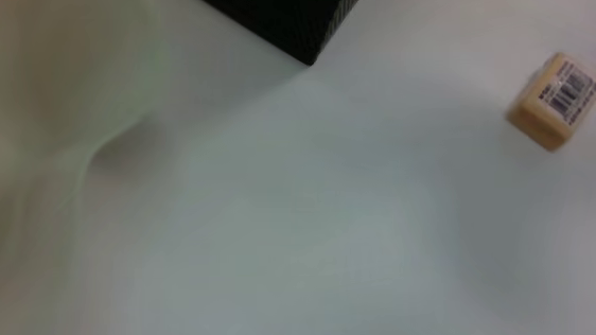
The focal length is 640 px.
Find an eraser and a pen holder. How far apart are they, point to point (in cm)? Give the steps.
Eraser: at (553, 87), depth: about 24.2 cm
Pen holder: at (287, 16), depth: about 22.7 cm
Difference across the image: about 10.1 cm
Depth difference = 24.2 - 22.7 = 1.5 cm
Total distance = sqrt(difference across the image^2 + depth difference^2) = sqrt(10.1^2 + 1.5^2) = 10.2 cm
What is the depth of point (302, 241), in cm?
22.0
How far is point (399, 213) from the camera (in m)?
0.228
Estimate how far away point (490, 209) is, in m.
0.234
